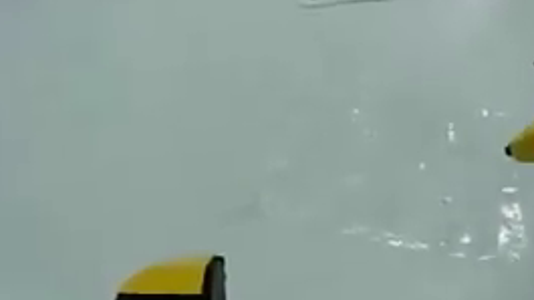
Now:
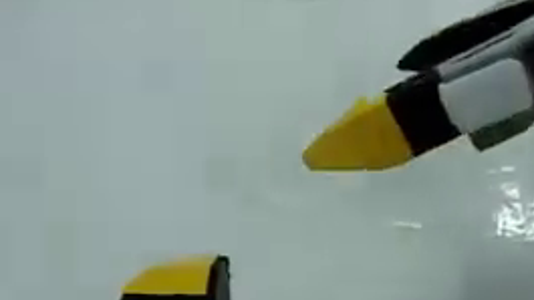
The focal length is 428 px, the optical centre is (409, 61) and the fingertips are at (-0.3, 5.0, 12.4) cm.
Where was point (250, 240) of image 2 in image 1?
[249, 243]
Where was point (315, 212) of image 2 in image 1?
[315, 217]
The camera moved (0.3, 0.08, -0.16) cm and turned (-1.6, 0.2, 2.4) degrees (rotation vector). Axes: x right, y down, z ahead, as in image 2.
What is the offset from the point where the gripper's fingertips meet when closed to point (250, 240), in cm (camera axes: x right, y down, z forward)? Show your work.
Same point in image 1: (249, 243)
Lens distortion: too large to triangulate
Estimated depth: about 23.4 cm
Right of the camera: about -9.8 cm
Down from the camera: about 11.0 cm
Offset = (right, down, depth) - fingertips = (-9.8, 11.0, 23.4) - (-0.3, 5.0, 12.4) = (-9.5, 6.0, 11.0) cm
Between the fingers? no
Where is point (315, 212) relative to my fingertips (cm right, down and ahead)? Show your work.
Same point in image 1: (315, 217)
Lens distortion: too large to triangulate
Estimated depth: about 26.0 cm
Right of the camera: about -6.1 cm
Down from the camera: about 9.8 cm
Offset = (right, down, depth) - fingertips = (-6.1, 9.8, 26.0) - (-0.3, 5.0, 12.4) = (-5.8, 4.8, 13.6) cm
Between the fingers? no
